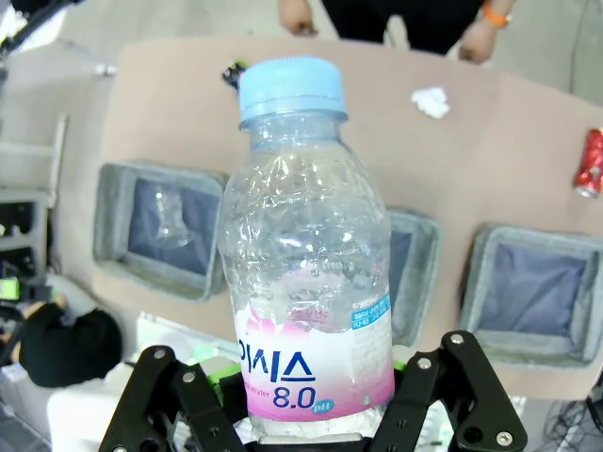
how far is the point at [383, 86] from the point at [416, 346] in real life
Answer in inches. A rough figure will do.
18 inches

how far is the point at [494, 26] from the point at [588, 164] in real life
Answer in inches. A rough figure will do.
12 inches

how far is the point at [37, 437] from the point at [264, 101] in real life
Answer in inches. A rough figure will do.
166 inches

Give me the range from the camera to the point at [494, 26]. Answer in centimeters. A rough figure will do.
48 centimeters

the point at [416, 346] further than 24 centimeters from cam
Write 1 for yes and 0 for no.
1

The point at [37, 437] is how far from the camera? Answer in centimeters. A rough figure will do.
238 centimeters

